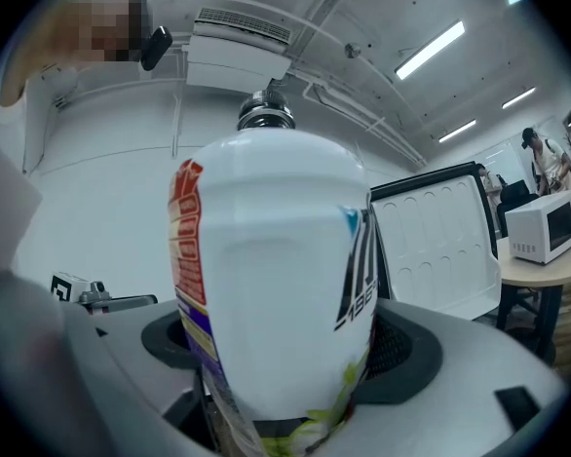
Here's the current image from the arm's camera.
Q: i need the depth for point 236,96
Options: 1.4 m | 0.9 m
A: 1.4 m
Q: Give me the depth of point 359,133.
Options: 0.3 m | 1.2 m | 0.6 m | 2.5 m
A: 2.5 m
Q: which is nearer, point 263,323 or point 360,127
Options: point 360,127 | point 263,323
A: point 263,323
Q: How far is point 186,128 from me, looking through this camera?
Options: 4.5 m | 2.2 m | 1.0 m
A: 1.0 m
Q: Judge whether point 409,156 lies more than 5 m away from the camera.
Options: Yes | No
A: No
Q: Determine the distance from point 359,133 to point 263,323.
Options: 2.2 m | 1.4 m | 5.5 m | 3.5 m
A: 3.5 m
